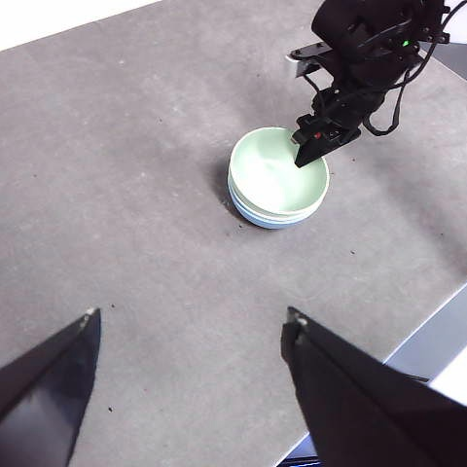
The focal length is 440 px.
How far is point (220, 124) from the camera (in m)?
0.764
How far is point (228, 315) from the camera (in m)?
0.567
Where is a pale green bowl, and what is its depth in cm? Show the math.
Position in the image: (279, 189)
Edges: (238, 141), (317, 206)
Apparent size = sqrt((317 - 238)^2 + (206 - 141)^2) = 102 px
Real size ≈ 14.1 cm
Depth = focal length * real size / apparent size = 440 * 14.1 / 102 = 60.8 cm
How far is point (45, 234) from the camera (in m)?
0.602
